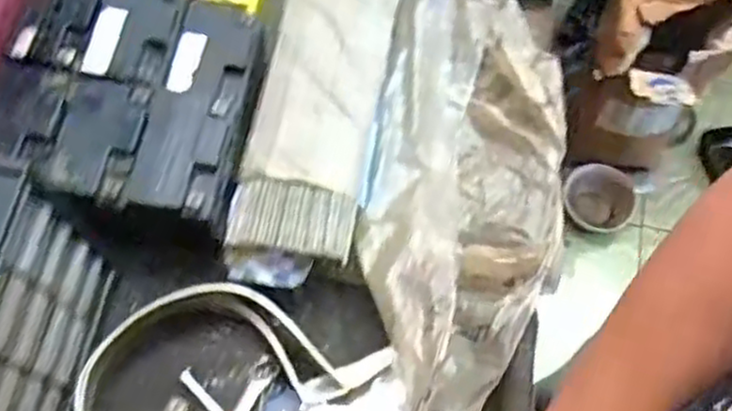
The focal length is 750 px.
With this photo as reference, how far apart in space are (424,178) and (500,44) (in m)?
0.160

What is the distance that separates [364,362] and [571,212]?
0.960 m

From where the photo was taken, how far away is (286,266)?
0.649 m

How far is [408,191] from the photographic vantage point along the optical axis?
69.0cm

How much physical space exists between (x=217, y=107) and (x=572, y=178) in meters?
1.007

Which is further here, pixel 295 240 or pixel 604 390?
pixel 295 240

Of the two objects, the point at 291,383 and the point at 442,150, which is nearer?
the point at 291,383

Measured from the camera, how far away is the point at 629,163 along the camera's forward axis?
1.541 m

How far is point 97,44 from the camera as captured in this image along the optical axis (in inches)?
26.70

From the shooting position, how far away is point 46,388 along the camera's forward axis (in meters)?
0.601

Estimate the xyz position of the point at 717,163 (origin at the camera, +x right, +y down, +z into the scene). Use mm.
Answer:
(741, -88, 1559)

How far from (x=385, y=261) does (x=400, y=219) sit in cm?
4.1

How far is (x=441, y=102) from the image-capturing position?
74.7 cm

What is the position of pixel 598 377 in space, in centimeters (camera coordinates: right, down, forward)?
(14.2, 10.5, 45.1)

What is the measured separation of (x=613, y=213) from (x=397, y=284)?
0.998 m

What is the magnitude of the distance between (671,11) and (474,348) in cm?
82.5

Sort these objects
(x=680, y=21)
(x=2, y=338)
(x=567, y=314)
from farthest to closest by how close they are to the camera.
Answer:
(x=567, y=314) → (x=680, y=21) → (x=2, y=338)

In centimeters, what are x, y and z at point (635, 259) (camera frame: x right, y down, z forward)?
(55.6, 11.1, 152.6)

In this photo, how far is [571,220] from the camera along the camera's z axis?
1.492m

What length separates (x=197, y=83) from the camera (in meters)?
0.680

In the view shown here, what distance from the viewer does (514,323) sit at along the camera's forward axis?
609 millimetres

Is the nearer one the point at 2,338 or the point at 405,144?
the point at 2,338

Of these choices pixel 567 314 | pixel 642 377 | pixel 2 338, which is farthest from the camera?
pixel 567 314
